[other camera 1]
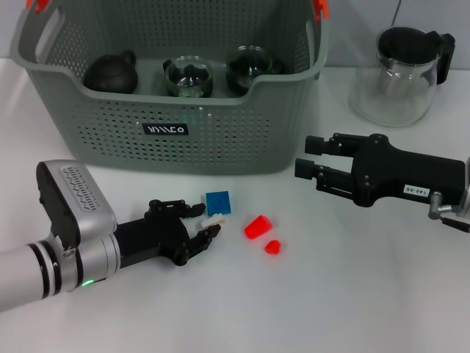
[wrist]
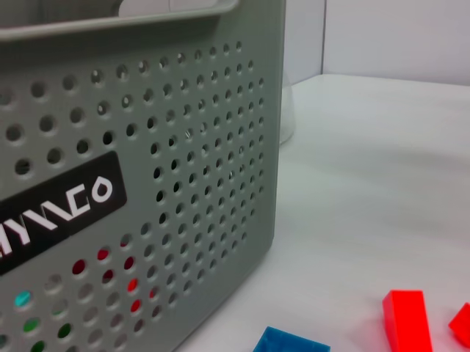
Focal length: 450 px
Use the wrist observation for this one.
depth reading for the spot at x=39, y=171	0.135 m
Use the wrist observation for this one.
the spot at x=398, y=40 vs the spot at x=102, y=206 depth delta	0.596 m
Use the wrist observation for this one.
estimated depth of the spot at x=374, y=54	0.782 m
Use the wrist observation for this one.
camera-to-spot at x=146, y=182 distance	0.172 m
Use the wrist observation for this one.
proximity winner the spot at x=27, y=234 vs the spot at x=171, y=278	the spot at x=27, y=234
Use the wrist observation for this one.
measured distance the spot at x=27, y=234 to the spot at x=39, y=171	0.020 m
